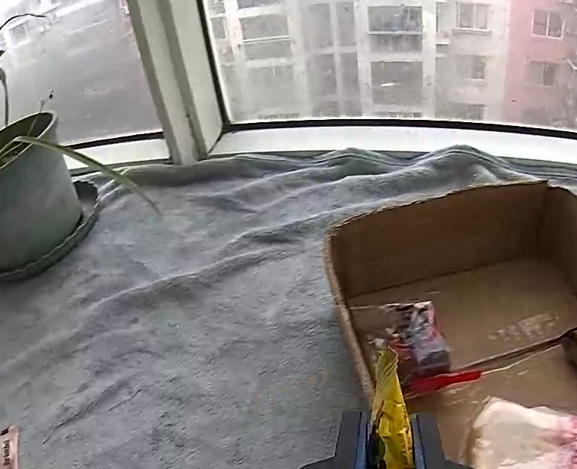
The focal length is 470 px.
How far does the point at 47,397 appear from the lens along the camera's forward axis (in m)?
0.294

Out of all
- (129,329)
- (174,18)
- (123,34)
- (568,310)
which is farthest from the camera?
(123,34)

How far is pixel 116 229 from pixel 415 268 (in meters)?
0.291

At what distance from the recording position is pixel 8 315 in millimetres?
376

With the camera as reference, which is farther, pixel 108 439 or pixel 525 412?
pixel 108 439

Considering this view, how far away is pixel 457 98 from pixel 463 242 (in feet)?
0.632

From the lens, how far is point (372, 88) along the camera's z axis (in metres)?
0.439

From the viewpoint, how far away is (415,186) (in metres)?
0.394

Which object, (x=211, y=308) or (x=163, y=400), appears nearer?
(x=163, y=400)

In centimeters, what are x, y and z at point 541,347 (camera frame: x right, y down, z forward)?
(15.0, 6.5, 24.2)

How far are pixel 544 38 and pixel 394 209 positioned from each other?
0.246 m

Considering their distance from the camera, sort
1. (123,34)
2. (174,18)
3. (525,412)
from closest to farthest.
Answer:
1. (525,412)
2. (174,18)
3. (123,34)

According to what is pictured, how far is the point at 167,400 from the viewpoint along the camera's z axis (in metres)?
0.273

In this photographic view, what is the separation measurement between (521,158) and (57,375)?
435mm

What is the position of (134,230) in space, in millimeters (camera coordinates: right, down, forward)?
(-147, -8, 428)

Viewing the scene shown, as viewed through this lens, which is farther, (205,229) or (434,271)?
(205,229)

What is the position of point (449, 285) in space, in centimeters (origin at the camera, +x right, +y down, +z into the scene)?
(10.7, 3.3, 29.7)

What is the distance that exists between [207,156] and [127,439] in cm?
30.9

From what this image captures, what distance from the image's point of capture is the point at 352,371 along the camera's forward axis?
26.4 centimetres

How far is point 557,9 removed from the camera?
13.03 inches

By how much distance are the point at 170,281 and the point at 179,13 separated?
0.820ft

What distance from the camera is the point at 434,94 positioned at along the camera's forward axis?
423 mm

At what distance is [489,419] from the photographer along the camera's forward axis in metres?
0.183
